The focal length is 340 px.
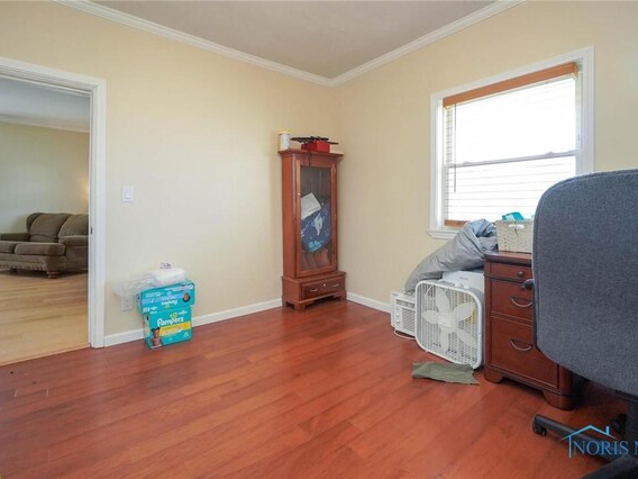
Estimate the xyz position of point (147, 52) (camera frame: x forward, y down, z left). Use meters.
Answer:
(2.69, -1.48, 1.35)

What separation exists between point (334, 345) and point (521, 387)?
1206 mm

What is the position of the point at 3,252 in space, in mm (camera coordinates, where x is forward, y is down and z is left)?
(5237, 197, 4777)

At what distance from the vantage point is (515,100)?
2382mm

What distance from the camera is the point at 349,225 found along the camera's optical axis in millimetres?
3709

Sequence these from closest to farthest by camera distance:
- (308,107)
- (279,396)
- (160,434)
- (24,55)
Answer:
(160,434)
(279,396)
(24,55)
(308,107)

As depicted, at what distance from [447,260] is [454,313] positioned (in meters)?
0.36

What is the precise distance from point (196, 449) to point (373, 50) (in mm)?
3247

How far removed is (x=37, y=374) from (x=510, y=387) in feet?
9.27

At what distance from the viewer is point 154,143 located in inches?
108

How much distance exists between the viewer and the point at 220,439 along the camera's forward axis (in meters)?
1.51

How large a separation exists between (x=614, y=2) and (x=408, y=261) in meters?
2.16

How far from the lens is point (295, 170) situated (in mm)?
3320

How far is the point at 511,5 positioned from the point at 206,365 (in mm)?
3209

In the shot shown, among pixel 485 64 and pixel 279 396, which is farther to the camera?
pixel 485 64

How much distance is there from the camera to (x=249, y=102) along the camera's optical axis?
3246 mm

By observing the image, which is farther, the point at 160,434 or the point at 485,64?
the point at 485,64

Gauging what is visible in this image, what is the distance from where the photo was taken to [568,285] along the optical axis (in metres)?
1.03

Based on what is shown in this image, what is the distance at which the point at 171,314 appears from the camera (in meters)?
2.59

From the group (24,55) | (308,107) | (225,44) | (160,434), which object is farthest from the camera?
(308,107)

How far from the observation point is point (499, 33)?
7.84 ft

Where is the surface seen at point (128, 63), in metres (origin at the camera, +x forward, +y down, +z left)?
(2.61, -1.34, 1.45)

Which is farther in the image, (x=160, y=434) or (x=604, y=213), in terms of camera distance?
(x=160, y=434)
